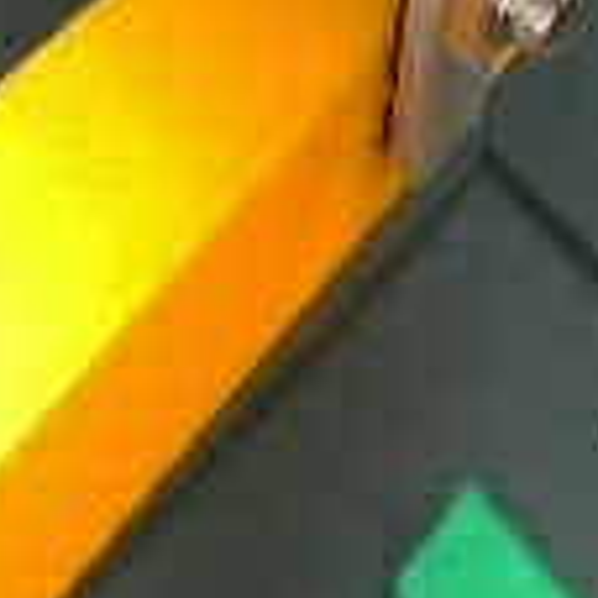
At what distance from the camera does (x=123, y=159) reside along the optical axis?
0.12 meters

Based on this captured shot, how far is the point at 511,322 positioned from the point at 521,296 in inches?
0.53

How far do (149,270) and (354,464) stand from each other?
26.2cm

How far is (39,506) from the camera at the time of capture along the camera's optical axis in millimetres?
115

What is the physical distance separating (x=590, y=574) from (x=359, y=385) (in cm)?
11.3

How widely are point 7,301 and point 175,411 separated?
0.108 feet

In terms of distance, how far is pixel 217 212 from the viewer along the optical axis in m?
0.12

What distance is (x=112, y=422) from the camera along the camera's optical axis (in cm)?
12.0

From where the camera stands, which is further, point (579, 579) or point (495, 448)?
point (495, 448)

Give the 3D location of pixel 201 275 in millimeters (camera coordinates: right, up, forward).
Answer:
(-14, 3, 120)

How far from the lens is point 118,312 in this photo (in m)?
0.11

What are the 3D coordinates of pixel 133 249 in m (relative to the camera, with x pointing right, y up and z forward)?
(-0.023, 0.005, 0.114)

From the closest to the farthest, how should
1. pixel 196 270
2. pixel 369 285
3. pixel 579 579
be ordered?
1. pixel 196 270
2. pixel 579 579
3. pixel 369 285

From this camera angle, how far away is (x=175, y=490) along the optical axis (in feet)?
1.16

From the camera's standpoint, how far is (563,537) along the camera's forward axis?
353 millimetres

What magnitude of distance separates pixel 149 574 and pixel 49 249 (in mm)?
247

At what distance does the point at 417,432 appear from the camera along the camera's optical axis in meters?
0.37

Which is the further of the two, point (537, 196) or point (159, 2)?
point (537, 196)

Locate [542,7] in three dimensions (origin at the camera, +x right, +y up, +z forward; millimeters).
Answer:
(34, 31, 113)

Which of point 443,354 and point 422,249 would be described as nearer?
point 443,354

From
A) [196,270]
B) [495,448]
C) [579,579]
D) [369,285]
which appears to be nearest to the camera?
[196,270]

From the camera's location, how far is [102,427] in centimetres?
11.8

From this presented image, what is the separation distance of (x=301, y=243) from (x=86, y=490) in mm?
46
